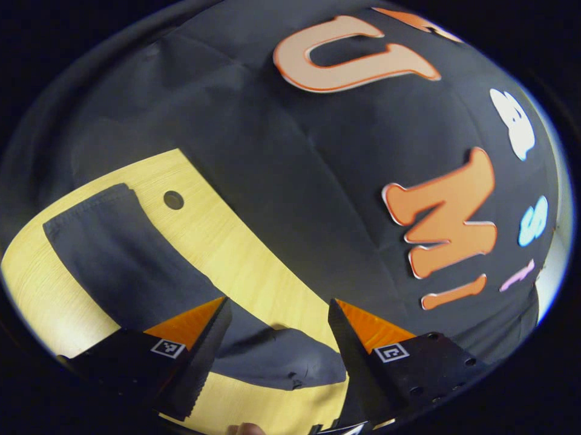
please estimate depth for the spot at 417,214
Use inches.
~15.6 inches
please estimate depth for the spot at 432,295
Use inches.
~19.9 inches
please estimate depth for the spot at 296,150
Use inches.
~17.2 inches
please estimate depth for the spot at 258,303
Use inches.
~19.9 inches
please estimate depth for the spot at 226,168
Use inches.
~21.6 inches
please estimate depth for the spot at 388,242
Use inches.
~19.1 inches
